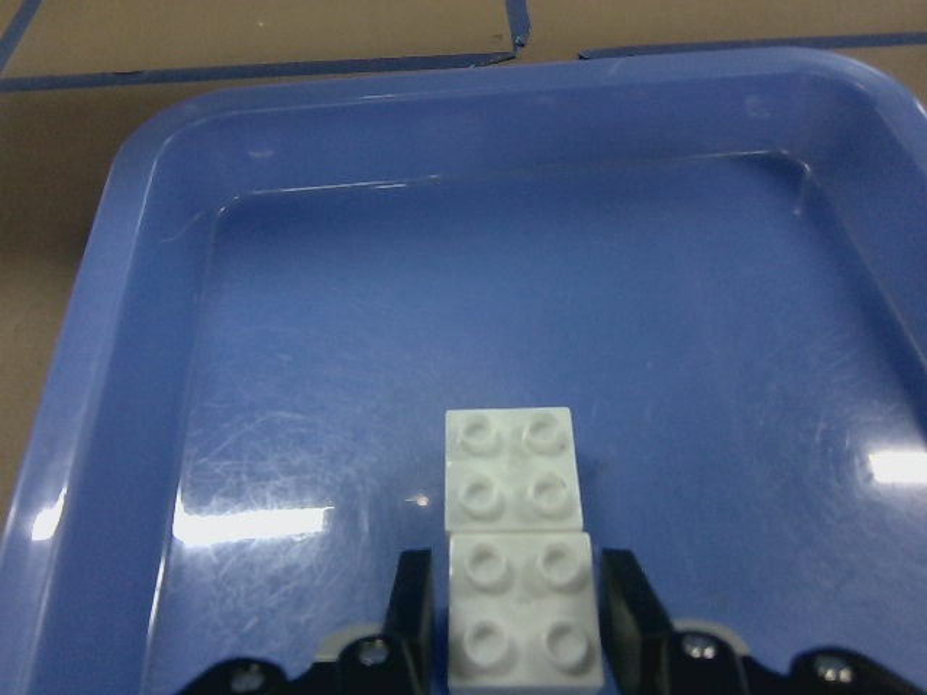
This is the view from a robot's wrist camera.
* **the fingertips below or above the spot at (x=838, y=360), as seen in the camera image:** below
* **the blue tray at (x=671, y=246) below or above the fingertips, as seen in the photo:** above
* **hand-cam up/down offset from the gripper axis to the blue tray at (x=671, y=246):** up: 84 millimeters
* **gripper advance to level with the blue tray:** 80 millimeters
